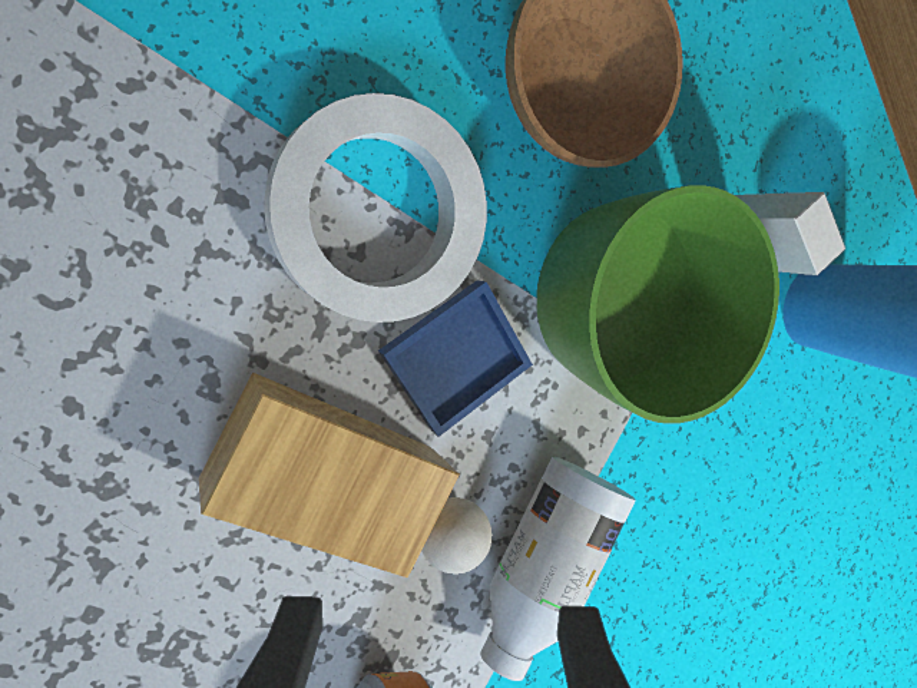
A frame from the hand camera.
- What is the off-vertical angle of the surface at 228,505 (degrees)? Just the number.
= 90
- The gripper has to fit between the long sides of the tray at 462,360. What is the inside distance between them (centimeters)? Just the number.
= 5
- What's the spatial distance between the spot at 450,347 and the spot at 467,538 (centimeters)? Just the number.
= 11
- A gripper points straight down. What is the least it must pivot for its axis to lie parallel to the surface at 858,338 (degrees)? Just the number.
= 3
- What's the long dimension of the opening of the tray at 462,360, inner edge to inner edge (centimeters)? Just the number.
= 6
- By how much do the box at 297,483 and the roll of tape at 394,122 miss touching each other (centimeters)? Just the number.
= 5
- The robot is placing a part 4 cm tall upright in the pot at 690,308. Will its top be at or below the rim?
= yep
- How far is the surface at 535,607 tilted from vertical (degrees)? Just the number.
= 54
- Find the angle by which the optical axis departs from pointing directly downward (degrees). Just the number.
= 25
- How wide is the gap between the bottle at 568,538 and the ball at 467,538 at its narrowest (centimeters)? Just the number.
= 2
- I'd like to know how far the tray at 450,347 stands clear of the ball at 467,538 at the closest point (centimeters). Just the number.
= 4
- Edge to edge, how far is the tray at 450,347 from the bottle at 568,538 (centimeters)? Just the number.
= 6
